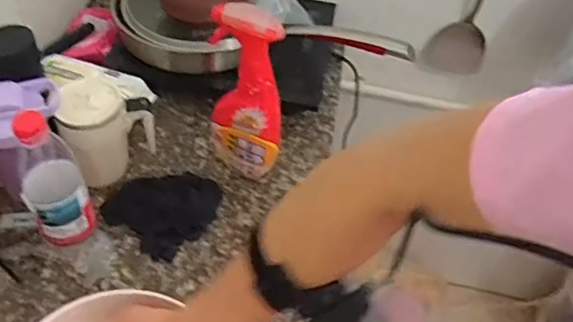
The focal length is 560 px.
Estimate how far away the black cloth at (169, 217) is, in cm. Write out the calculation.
Endpoints: (211, 179), (149, 257)
Physical size ≈ 13.6 cm
Apparent size = √((211 - 149)² + (257 - 179)²) = 100 px
Distance = focal length × physical size / apparent size = 560 × 13.6 / 100 = 76.2 cm
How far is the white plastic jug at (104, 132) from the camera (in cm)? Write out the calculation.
Endpoints: (66, 83), (120, 179)
Physical size ≈ 15.3 cm
Apparent size = √((120 - 66)² + (179 - 83)²) = 110 px
Distance = focal length × physical size / apparent size = 560 × 15.3 / 110 = 77.9 cm
